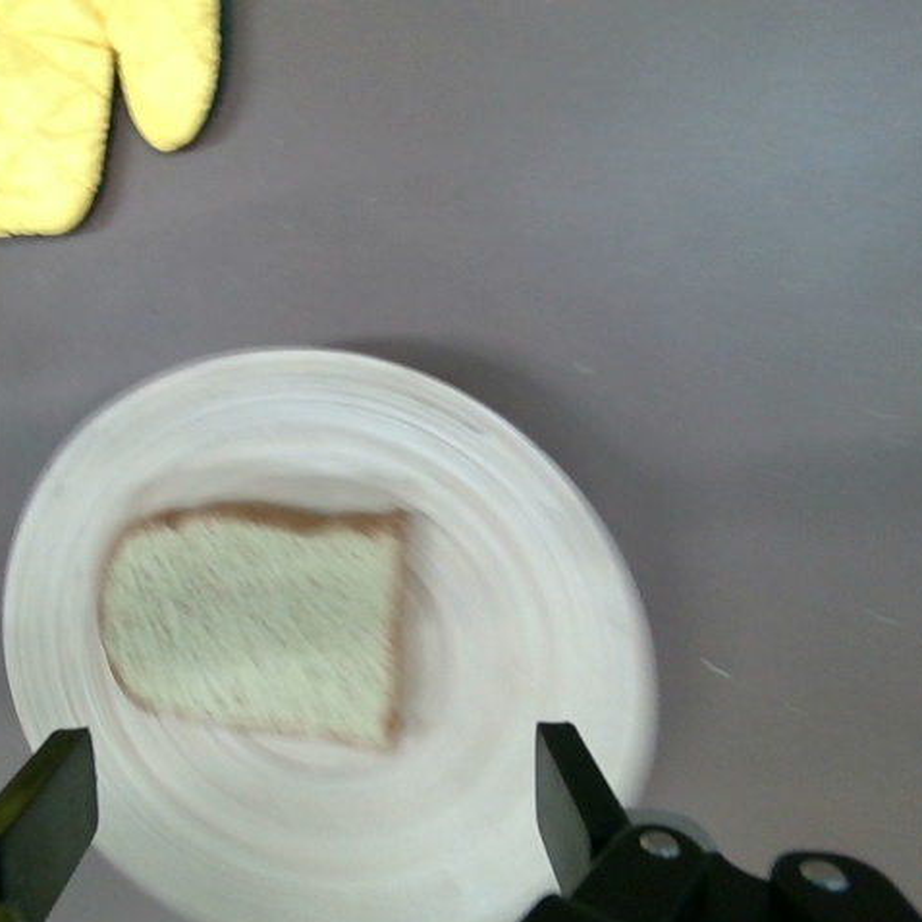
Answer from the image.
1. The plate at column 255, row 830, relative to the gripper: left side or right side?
left
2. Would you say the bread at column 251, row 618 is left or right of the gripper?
left
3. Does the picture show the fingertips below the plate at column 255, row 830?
no
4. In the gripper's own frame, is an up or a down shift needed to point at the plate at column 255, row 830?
down
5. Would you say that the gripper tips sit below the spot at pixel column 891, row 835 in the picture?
no
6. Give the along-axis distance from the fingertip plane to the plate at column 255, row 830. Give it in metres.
0.196
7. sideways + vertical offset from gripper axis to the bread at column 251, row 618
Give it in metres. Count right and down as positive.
(-0.041, 0.033)
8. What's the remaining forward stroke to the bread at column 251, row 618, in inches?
7.2
